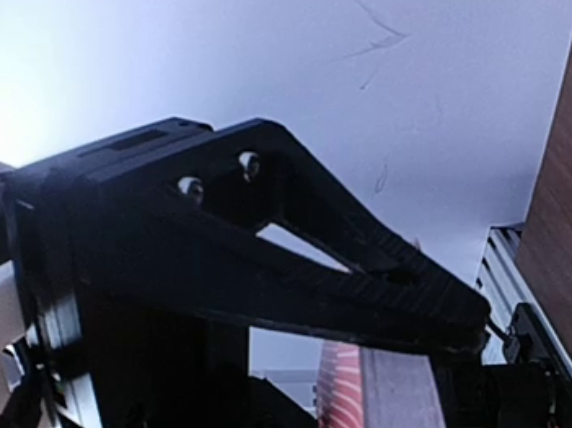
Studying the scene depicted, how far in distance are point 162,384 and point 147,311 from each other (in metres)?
0.025

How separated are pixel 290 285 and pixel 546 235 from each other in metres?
0.449

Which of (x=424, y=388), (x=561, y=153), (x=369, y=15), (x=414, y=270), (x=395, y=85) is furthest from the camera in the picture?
(x=395, y=85)

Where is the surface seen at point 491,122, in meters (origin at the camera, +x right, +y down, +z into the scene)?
(0.208, -0.097, 0.538)

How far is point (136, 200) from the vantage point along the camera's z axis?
0.101 metres

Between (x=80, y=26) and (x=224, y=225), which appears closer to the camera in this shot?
(x=224, y=225)

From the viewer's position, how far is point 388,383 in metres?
0.089

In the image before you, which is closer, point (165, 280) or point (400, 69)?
point (165, 280)

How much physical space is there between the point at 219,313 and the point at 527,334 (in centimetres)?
46.1

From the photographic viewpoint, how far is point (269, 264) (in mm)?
99

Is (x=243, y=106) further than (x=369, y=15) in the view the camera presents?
Yes

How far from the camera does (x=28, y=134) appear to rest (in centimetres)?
55.4

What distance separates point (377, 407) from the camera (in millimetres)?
84

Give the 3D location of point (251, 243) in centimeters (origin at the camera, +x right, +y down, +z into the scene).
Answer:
(-0.6, 0.5, 10.2)

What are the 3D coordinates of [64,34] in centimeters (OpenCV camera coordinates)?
(-22.2, -17.6, 50.1)

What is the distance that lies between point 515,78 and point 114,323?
496mm

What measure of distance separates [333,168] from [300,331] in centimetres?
48.1

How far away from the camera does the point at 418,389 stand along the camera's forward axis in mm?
88

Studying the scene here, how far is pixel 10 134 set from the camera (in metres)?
0.554

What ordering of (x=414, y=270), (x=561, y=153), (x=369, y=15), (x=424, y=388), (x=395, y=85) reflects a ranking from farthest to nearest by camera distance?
(x=395, y=85) > (x=369, y=15) > (x=561, y=153) > (x=414, y=270) > (x=424, y=388)

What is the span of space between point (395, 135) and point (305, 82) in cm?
10.7

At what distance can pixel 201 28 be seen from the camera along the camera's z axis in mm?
501

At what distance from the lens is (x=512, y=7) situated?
1.540 feet
